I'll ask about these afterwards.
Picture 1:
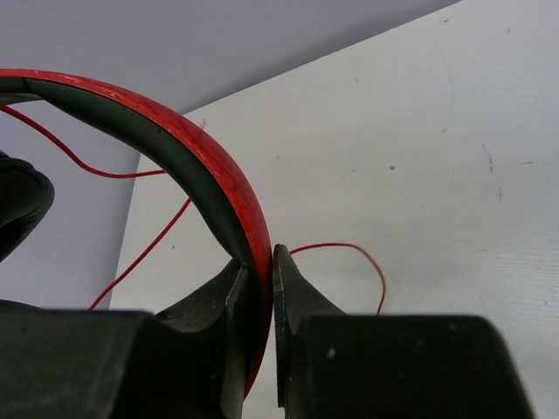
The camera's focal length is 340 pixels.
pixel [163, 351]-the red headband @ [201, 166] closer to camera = pixel [163, 351]
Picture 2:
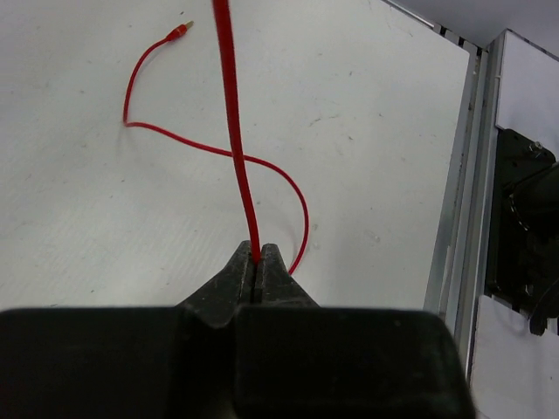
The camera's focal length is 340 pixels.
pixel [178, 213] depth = 0.24 metres
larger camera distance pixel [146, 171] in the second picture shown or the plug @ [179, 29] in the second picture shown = the plug @ [179, 29] in the second picture shown
